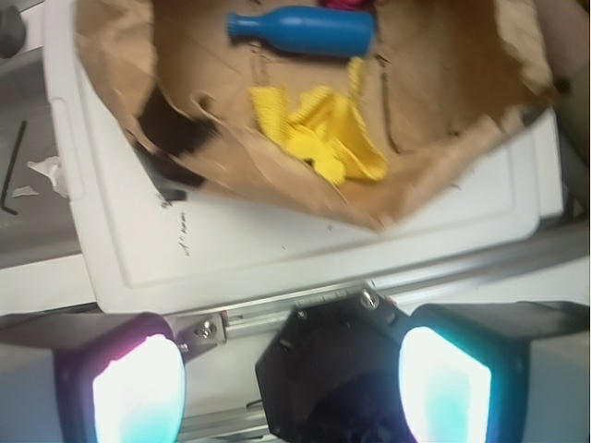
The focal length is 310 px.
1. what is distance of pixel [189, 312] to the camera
11.3 inches.
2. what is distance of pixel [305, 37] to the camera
9.1 inches.
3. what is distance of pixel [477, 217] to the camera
11.0 inches.
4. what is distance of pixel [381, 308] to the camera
10.5 inches.
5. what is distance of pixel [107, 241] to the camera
11.0 inches.
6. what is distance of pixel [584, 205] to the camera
11.2 inches.
